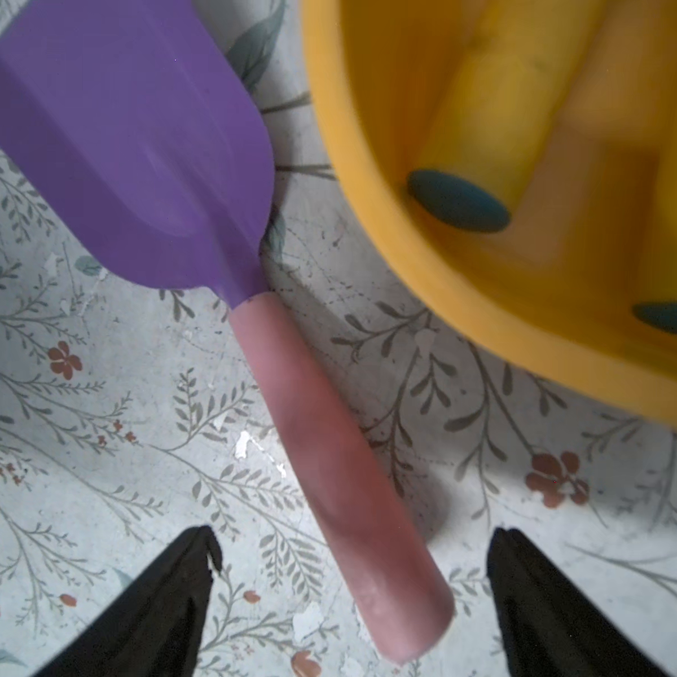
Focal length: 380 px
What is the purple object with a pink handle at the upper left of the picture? A toy shovel
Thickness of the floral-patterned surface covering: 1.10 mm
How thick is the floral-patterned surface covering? 1.10 mm
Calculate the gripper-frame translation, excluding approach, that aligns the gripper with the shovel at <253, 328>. 33 mm left and 35 mm up, roughly.
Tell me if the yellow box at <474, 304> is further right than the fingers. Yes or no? Yes.
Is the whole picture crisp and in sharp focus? No, the picture is somewhat soft, and the dark gripper tips at the bottom are blurry.
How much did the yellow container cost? I can't tell its price from the photo.
